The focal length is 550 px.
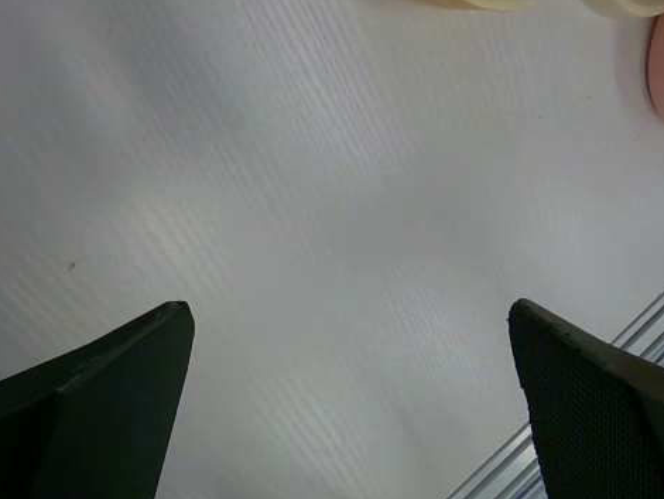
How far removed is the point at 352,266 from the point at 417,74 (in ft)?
0.34

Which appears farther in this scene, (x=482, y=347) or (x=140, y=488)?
(x=482, y=347)

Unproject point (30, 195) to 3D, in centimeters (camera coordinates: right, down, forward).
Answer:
(-11.3, -2.0, 20.6)

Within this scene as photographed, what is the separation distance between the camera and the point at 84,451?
9.3cm

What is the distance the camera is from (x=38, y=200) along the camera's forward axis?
0.683 feet

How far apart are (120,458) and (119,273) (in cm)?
13.8

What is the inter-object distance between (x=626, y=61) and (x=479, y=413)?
0.26m

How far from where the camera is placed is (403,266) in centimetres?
30.9

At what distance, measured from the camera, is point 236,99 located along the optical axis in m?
0.23

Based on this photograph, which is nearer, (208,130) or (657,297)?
(208,130)

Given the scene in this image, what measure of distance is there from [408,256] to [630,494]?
228mm

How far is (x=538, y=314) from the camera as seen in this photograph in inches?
5.05

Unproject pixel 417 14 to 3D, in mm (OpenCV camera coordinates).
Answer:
(41, -113, 263)

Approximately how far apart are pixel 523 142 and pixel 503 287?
9.5 centimetres

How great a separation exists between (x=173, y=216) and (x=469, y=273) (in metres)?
0.18

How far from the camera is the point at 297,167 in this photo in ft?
0.84

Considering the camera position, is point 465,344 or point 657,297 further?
point 657,297

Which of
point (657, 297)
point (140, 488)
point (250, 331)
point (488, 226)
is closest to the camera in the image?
point (140, 488)

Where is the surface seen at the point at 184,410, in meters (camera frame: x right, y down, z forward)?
(-0.071, 0.078, 0.268)

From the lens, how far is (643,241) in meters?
0.42

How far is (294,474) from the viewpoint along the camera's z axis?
0.32 meters

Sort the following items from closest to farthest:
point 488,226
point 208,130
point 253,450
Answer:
1. point 208,130
2. point 253,450
3. point 488,226

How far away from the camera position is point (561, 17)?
30.9 centimetres
